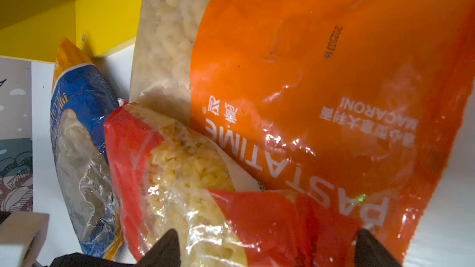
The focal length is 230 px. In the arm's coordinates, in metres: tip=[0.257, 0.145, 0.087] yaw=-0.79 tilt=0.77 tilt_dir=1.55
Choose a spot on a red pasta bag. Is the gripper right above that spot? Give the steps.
Red pasta bag: at (267, 248)
Spot straight below the gripper: (265, 240)
Offset right in the picture ≈ 0.004 m
Offset up in the picture ≈ -0.001 m
Picture right, in the arm's axes = (cos(yaw), sin(yaw)) = (cos(-0.79), sin(-0.79)) = (0.704, -0.710)
Picture up, in the arm's axes = (-sin(yaw), cos(yaw)) = (0.710, 0.704)
Move = offset right * picture right + offset up * picture up = 0.004 * (0.704, -0.710) + (-0.001) * (0.710, 0.704) = (0.002, -0.004) m
Target = tip + move = (0.257, 0.145) + (0.002, -0.004) = (0.259, 0.141) m
Distance to move = sqrt(0.002^2 + (-0.004)^2) = 0.004 m
Lined up (within 0.02 m)? 0.004 < 0.02, so yes
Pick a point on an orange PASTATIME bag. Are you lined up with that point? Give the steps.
Orange PASTATIME bag: at (324, 74)
Spot straight below the gripper: (265, 240)
Offset right in the picture ≈ 0.013 m
Offset up in the picture ≈ 0.069 m
Picture right, in the arm's axes = (cos(yaw), sin(yaw)) = (cos(-0.79), sin(-0.79)) = (0.704, -0.710)
Picture up, in the arm's axes = (-sin(yaw), cos(yaw)) = (0.710, 0.704)
Move = offset right * picture right + offset up * picture up = 0.013 * (0.704, -0.710) + 0.069 * (0.710, 0.704) = (0.058, 0.039) m
Target = tip + move = (0.257, 0.145) + (0.058, 0.039) = (0.315, 0.184) m
Distance to move = sqrt(0.058^2 + 0.039^2) = 0.070 m
Lined up (within 0.02 m)? 0.070 >= 0.02, so no
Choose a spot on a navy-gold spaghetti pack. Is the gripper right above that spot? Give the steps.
Navy-gold spaghetti pack: at (84, 102)
Spot straight below the gripper: (265, 240)
Offset right in the picture ≈ -0.297 m
Offset up in the picture ≈ 0.070 m
Picture right, in the arm's axes = (cos(yaw), sin(yaw)) = (cos(-0.79), sin(-0.79)) = (0.704, -0.710)
Picture up, in the arm's axes = (-sin(yaw), cos(yaw)) = (0.710, 0.704)
Move = offset right * picture right + offset up * picture up = -0.297 * (0.704, -0.710) + 0.070 * (0.710, 0.704) = (-0.159, 0.260) m
Target = tip + move = (0.257, 0.145) + (-0.159, 0.260) = (0.098, 0.405) m
Distance to move = sqrt((-0.159)^2 + 0.260^2) = 0.305 m
Lined up (within 0.02 m)? 0.305 >= 0.02, so no
